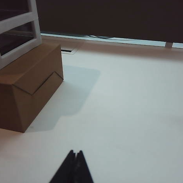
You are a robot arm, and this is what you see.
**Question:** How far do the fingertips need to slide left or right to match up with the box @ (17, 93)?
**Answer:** left: 102 millimeters

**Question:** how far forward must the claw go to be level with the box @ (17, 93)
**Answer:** 147 millimeters

